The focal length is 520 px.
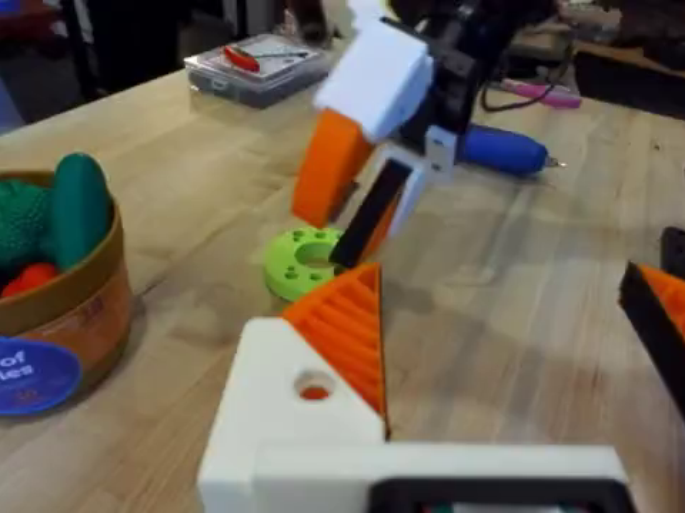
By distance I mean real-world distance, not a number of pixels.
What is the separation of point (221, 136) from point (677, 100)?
1.569 meters

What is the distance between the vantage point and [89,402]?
1.103 feet

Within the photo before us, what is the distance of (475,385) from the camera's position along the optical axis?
0.360m

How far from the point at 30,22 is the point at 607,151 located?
143.6 centimetres

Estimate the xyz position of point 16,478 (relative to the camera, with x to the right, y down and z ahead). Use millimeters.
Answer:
(-176, 121, 295)

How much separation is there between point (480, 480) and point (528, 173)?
0.588m

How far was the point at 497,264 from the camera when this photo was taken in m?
0.476

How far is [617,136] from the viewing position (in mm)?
744

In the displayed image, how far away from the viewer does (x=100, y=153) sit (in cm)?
59.9

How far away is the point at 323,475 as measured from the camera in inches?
3.26

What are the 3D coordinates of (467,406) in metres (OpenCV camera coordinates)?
(0.085, 0.102, 0.345)

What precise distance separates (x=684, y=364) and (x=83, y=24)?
10.533 ft

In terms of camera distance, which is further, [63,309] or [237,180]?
[237,180]

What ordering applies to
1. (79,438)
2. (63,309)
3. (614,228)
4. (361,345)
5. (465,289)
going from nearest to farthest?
1. (361,345)
2. (63,309)
3. (79,438)
4. (465,289)
5. (614,228)

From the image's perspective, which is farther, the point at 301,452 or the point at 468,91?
the point at 468,91

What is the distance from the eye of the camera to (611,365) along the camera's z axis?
380 millimetres

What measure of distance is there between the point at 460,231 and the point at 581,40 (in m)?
1.768

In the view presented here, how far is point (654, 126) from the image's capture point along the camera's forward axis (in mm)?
787

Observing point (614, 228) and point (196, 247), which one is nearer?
point (196, 247)

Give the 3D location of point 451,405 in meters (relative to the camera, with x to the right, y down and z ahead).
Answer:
(0.074, 0.101, 0.346)

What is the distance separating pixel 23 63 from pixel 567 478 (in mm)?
3872

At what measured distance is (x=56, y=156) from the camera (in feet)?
1.923

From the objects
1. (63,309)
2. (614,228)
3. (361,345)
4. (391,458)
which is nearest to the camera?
(391,458)
